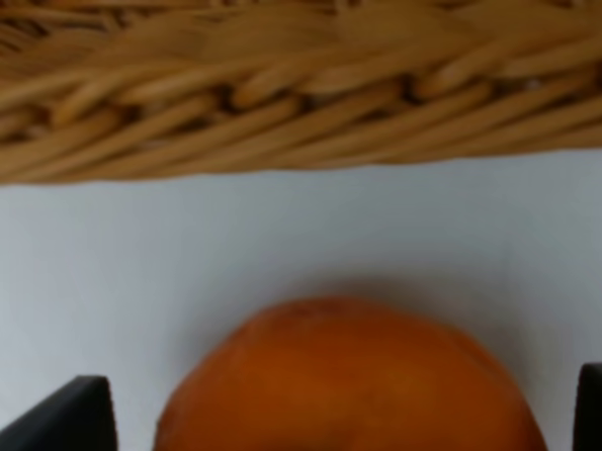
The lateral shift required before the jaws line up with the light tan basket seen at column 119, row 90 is 3.4 cm to the left.
